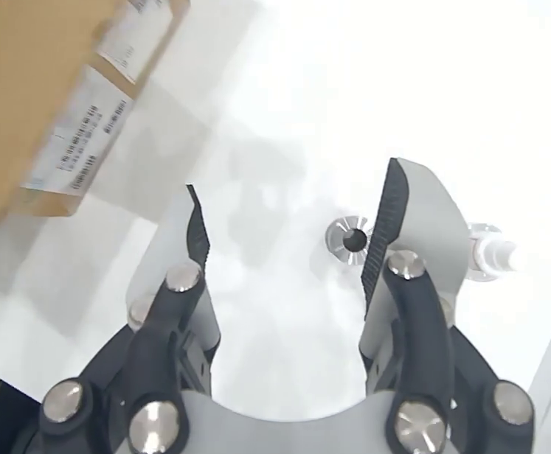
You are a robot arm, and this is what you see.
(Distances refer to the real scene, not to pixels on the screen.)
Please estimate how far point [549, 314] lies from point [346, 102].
Around 0.270 m.
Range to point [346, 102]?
Its depth is about 0.320 m.
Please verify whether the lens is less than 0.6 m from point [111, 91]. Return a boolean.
true
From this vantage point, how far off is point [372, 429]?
Roughly 0.064 m from the viewpoint.
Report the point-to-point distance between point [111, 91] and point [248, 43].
They're about 0.130 m apart.
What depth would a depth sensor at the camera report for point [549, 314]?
Looks like 0.314 m.
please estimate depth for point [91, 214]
The depth is 0.343 m.
